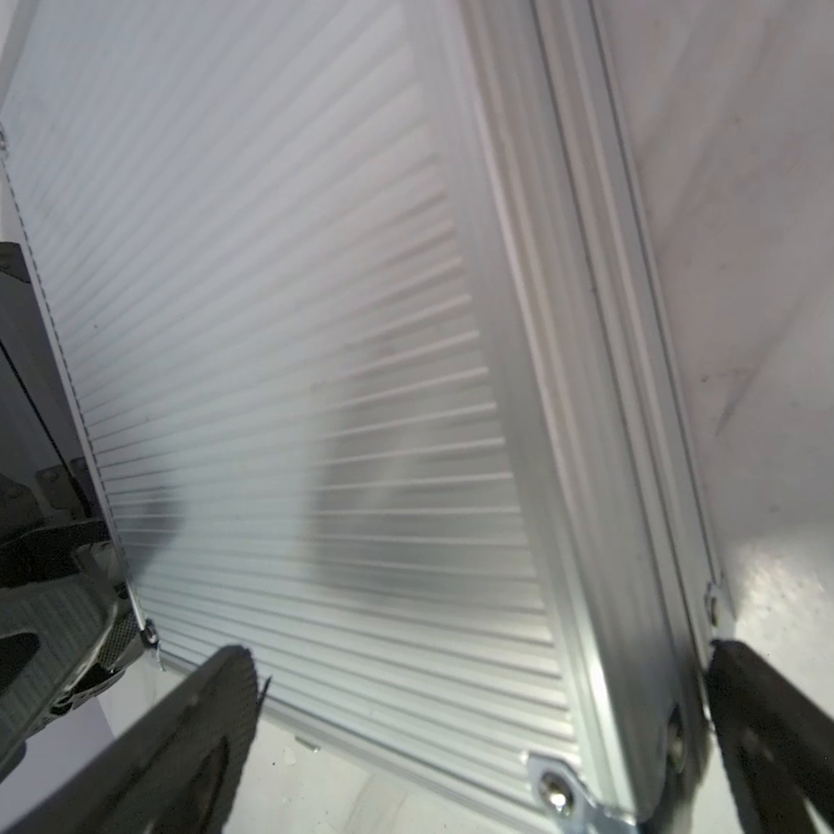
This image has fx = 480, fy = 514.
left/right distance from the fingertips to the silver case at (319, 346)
Roughly 34mm to the left for the silver case at (319, 346).
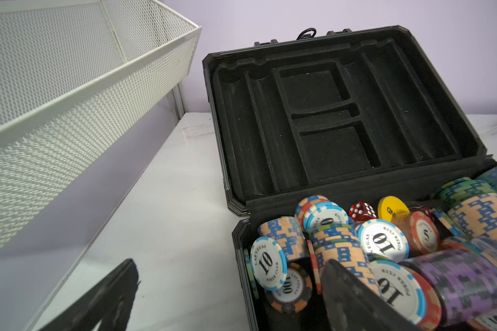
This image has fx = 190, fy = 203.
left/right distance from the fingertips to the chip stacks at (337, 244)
Roughly 86mm to the right for the chip stacks at (337, 244).
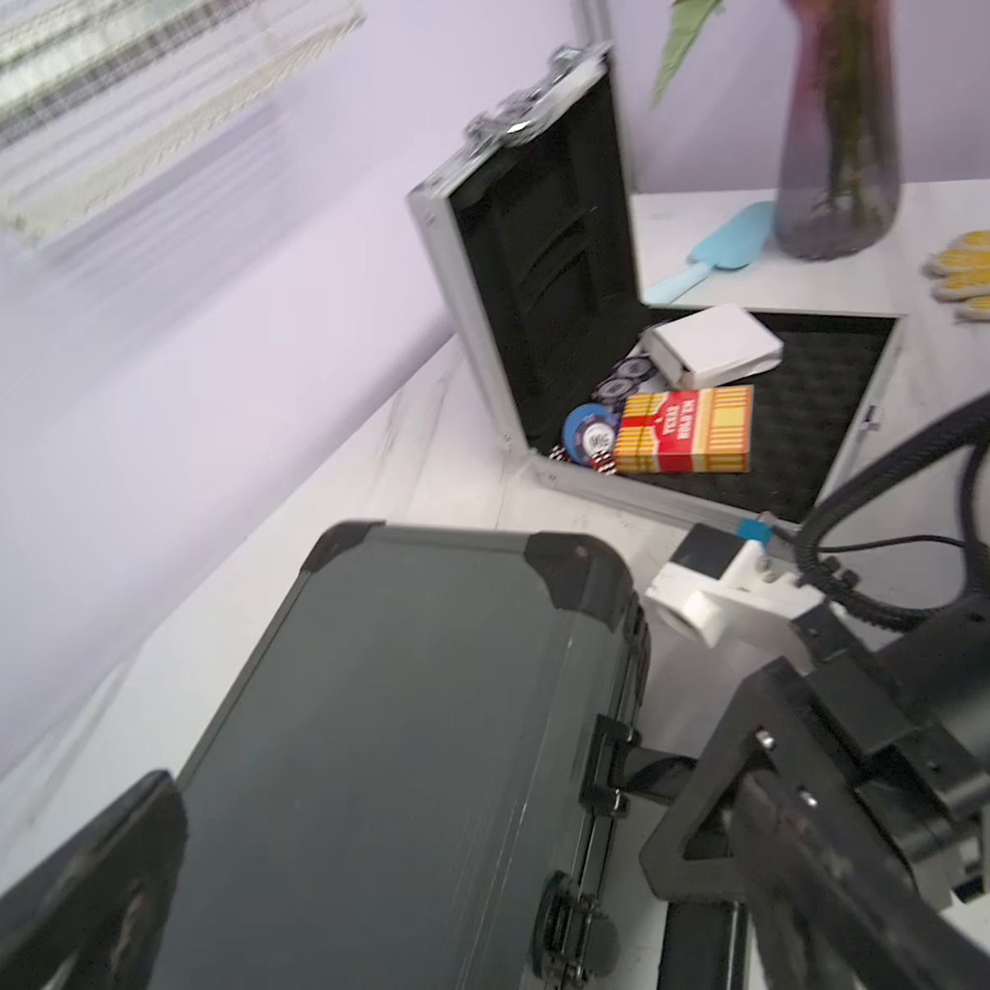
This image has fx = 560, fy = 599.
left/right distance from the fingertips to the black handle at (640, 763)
Roughly 72mm to the right for the black handle at (640, 763).
